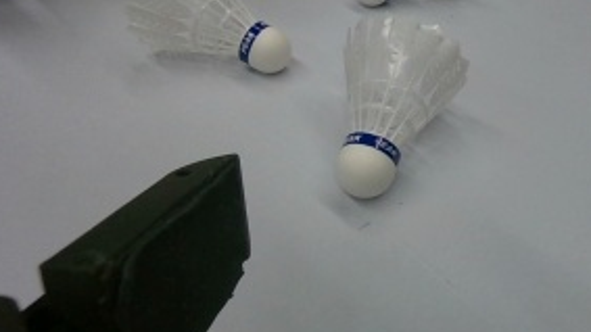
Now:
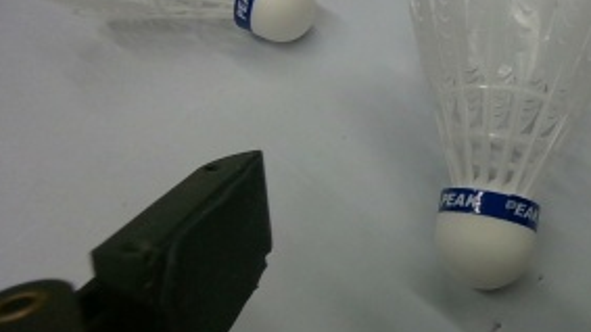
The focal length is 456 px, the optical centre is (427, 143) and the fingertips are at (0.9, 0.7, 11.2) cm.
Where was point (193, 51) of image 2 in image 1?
[207, 73]
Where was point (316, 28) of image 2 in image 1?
[289, 68]
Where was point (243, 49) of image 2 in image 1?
[240, 76]
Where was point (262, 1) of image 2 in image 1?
[257, 44]
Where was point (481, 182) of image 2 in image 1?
[367, 129]
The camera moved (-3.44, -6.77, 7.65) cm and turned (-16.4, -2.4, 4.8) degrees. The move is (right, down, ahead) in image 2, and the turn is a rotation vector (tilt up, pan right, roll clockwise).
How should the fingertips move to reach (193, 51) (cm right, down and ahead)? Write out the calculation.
In image 1: (207, 73)
Lens distortion: small
Corrected for the turn = (207, 73) rotated by (16.4, 2.4, -4.8) degrees = (202, -48)
Parallax in y = -48 − 51 = -99 px
Pixels from centre = -48 − 143 = -191 px
Depth = (focal length × move down − pixels from centre × move ahead) ÷ parallax = (456 × (-6.77) − (-191) × 7.65) ÷ (-99) = (-3087.12 − (-1461.15)) ÷ (-99) = -1625.97 ÷ (-99) = 16.4 cm
Right of the camera = (x − centre x) × depth ÷ focal length = (193 − 427) × 16.4 ÷ 456 = -8.4 cm
Down from the camera = (y − centre y) × depth ÷ focal length = (51 − 143) × 16.4 ÷ 456 = -3.3 cm
From the fingertips = (right, down, depth) − fingertips = (-8.4, -3.3, 16.4) − (0.9, 0.7, 11.2) = (-9.3, -4.0, 5.2) cm
Is that point where the fingertips would close? no
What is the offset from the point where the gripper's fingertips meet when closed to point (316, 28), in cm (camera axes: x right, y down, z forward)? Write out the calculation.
In image 1: (289, 68)
Lens distortion: small
Corrected for the turn = (289, 68) rotated by (16.4, 2.4, -4.8) degrees = (286, -62)
Parallax in y = -62 − 28 = -90 px
Pixels from centre = -62 − 143 = -205 px
Depth = (focal length × move down − pixels from centre × move ahead) ÷ parallax = (456 × (-6.77) − (-205) × 7.65) ÷ (-90) = (-3087.12 − (-1568.25)) ÷ (-90) = -1518.87 ÷ (-90) = 16.9 cm
Right of the camera = (x − centre x) × depth ÷ focal length = (316 − 427) × 16.9 ÷ 456 = -4.1 cm
Down from the camera = (y − centre y) × depth ÷ focal length = (28 − 143) × 16.9 ÷ 456 = -4.3 cm
From the fingertips = (right, down, depth) − fingertips = (-4.1, -4.3, 16.9) − (0.9, 0.7, 11.2) = (-5.0, -5.0, 5.7) cm
Is that point where the fingertips would close? no
